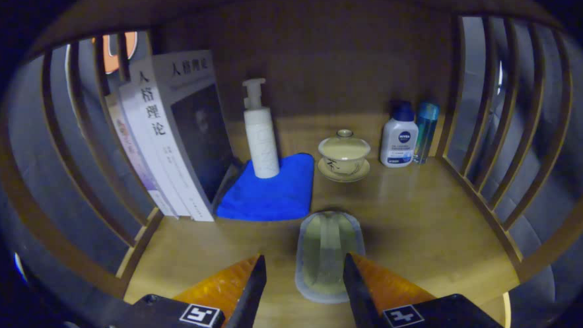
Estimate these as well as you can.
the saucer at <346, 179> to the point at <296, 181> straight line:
8.0 centimetres
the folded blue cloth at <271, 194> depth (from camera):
31.1 centimetres
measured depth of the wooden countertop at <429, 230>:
21.5 centimetres
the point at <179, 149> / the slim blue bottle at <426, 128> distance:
38.7 centimetres
